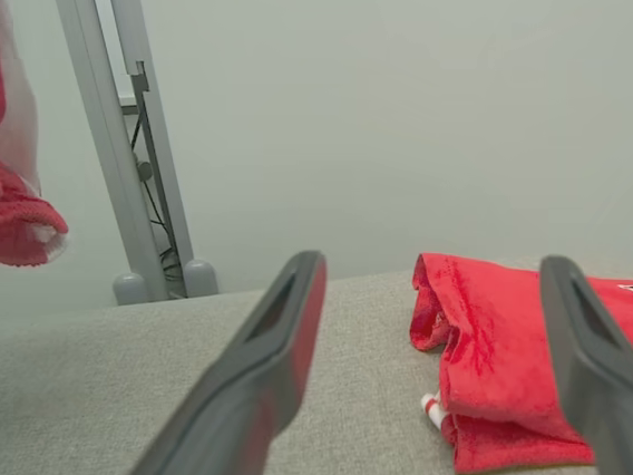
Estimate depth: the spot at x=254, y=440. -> Roughly 7.6 cm from the viewpoint.
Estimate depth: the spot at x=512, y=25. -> Roughly 66.0 cm from the viewpoint.
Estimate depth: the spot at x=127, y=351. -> Roughly 37.6 cm from the viewpoint.
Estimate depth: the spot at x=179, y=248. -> Roughly 77.6 cm from the viewpoint.
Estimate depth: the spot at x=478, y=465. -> Roughly 23.6 cm from the viewpoint.
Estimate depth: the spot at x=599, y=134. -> Roughly 71.6 cm from the viewpoint.
